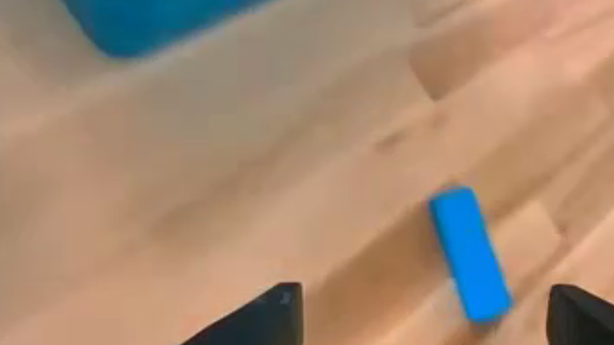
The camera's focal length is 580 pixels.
How broad is the blue block @ (461,227)?
2.7 cm wide.
Camera-to-blue block @ (461,227) range?
The depth is 33.5 cm.
Okay, and how long is the blue block @ (461,227)?
Approximately 7.9 cm.
